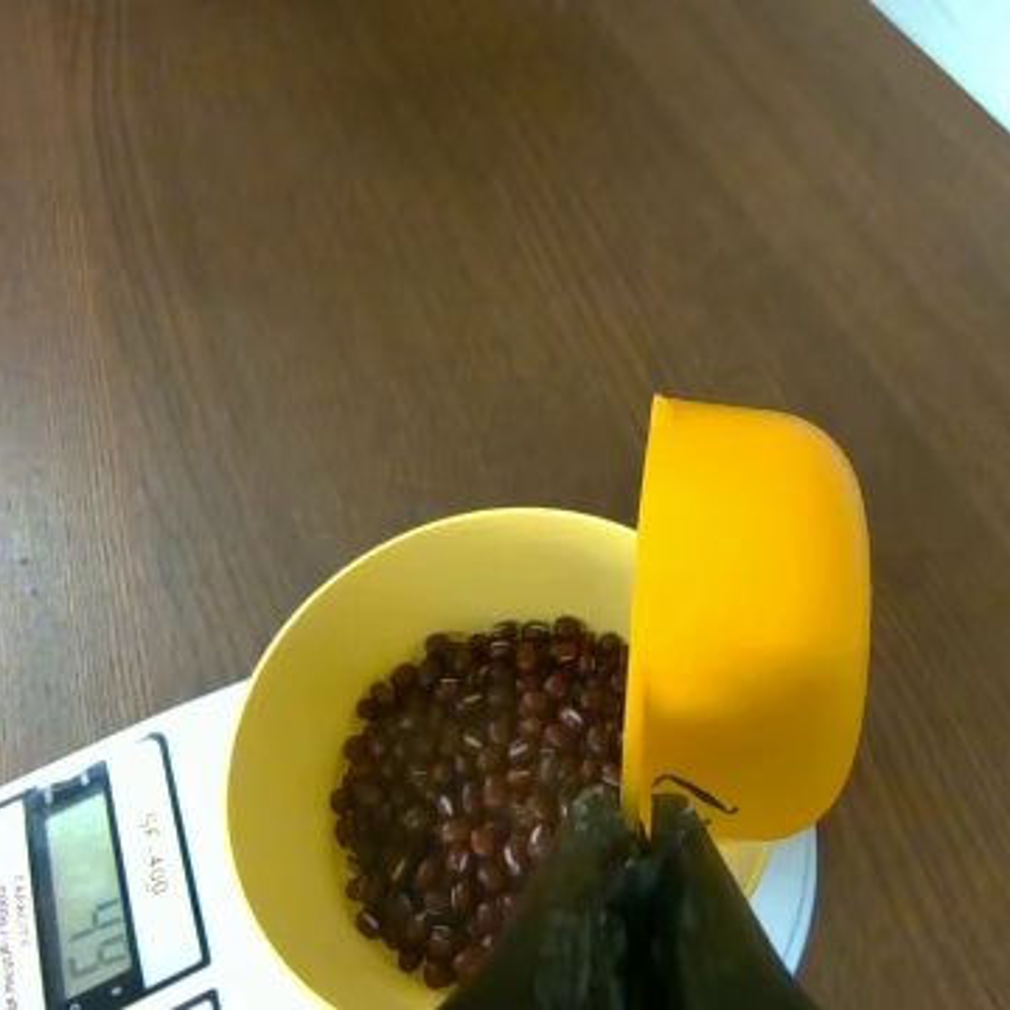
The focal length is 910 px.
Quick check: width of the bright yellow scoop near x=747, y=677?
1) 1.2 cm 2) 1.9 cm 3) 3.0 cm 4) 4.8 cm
3) 3.0 cm
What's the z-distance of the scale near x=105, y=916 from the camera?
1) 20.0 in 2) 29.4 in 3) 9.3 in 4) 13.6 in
3) 9.3 in
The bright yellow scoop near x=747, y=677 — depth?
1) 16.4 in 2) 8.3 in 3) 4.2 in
3) 4.2 in
